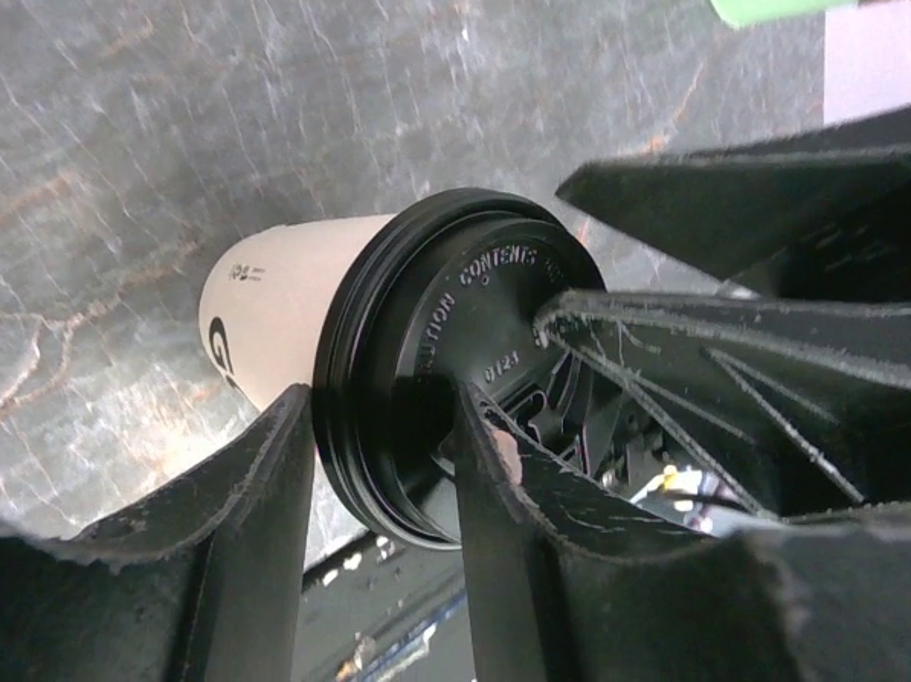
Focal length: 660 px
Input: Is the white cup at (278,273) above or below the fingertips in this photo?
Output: above
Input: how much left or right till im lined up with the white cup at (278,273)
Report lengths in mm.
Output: left 29
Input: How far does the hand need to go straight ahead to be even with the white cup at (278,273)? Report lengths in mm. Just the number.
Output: 44
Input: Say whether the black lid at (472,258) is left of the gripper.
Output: no
